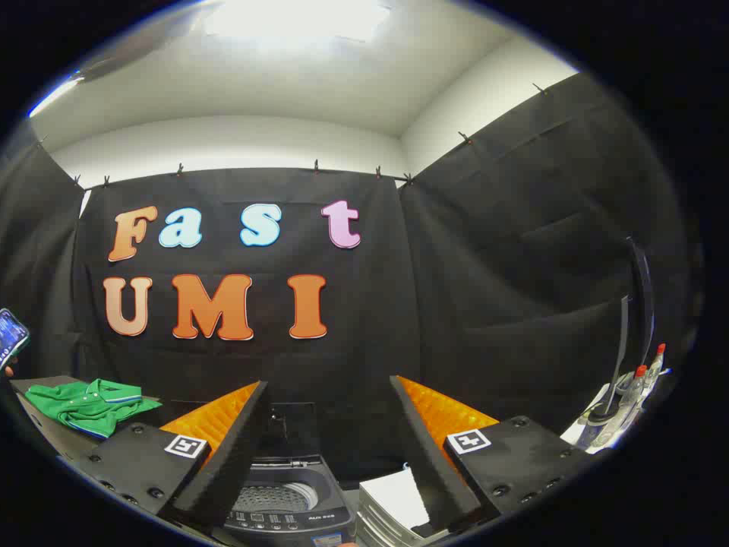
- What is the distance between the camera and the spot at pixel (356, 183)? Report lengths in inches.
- 58.2 in
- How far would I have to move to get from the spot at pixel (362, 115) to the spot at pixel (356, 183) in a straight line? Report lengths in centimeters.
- 159.9 cm
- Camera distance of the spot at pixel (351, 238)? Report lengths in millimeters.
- 1337 mm
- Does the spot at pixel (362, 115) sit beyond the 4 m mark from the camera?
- no
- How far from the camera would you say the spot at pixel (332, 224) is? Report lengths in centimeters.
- 132.1 cm
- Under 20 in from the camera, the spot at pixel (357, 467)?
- no
